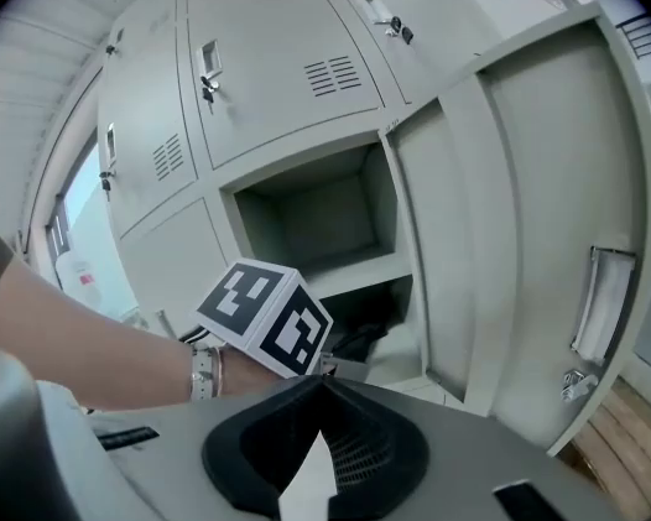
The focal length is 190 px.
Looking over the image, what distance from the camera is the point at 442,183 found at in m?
0.178

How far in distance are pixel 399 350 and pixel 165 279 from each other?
20.26 inches

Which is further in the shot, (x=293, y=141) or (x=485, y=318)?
(x=293, y=141)

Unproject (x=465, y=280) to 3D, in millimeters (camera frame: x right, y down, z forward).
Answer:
(159, 20, 183)

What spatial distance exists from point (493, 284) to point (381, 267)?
0.199m

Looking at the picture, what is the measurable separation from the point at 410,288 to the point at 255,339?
0.347m

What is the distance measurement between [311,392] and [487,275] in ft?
0.620

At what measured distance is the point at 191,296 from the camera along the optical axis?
291mm

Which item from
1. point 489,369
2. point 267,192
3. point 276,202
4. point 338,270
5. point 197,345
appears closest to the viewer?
point 197,345

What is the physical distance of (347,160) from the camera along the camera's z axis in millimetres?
417

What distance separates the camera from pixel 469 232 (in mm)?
163

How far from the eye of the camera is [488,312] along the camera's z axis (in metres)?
0.155

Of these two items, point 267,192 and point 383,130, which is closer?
point 383,130

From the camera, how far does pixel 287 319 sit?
0.380 feet

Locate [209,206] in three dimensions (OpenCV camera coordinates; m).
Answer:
(-0.174, -0.086, 0.255)

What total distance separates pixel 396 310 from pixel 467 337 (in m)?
0.371

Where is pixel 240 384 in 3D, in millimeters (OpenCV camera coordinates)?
(-68, 98, 123)

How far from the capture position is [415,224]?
0.240 metres

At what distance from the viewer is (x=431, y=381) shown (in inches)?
10.63

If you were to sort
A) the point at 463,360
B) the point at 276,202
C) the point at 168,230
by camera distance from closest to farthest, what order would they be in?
the point at 463,360 < the point at 168,230 < the point at 276,202

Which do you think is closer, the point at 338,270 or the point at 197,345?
the point at 197,345

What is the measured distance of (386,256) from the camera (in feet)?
1.334

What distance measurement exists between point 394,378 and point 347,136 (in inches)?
16.40
